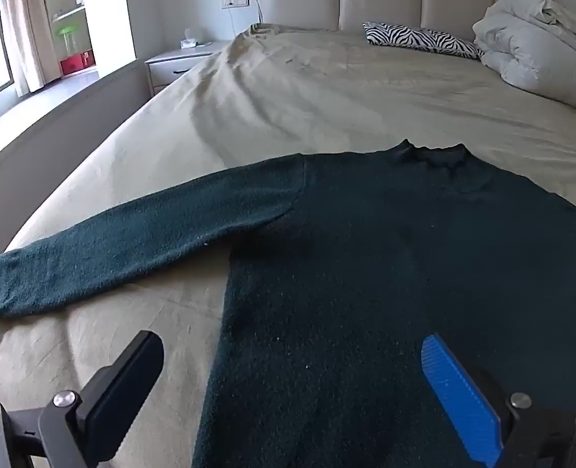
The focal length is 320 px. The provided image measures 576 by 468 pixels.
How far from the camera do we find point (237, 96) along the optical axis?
59.8cm

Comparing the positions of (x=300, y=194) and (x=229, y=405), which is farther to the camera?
(x=300, y=194)

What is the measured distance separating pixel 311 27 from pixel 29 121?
1.569 m

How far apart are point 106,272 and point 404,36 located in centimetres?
148.9

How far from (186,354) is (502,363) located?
23.5 cm

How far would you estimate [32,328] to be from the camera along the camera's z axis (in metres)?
0.215

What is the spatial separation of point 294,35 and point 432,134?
117.4 cm

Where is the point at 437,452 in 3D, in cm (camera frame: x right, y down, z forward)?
(9.2, 13.3, 14.3)

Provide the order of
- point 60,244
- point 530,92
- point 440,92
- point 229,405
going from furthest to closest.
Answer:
1. point 530,92
2. point 440,92
3. point 60,244
4. point 229,405

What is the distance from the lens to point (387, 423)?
0.164m

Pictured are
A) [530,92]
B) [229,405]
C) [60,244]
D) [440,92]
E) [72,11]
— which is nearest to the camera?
[229,405]

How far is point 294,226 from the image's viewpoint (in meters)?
0.295

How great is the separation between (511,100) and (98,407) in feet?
3.526

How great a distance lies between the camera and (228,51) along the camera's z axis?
100.1cm

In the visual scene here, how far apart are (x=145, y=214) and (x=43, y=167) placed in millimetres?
1200

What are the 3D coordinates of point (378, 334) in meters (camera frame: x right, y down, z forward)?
(0.065, 0.072, 0.212)

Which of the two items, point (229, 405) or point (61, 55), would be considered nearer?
point (229, 405)

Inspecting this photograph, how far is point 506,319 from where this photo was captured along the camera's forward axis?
20.7cm

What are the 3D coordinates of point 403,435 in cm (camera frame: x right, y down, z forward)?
(7.1, 12.4, 15.6)

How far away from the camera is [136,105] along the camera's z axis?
1.689 meters

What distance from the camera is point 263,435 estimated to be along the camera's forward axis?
162mm

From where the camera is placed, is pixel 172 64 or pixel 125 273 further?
pixel 172 64

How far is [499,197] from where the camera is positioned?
0.323 metres
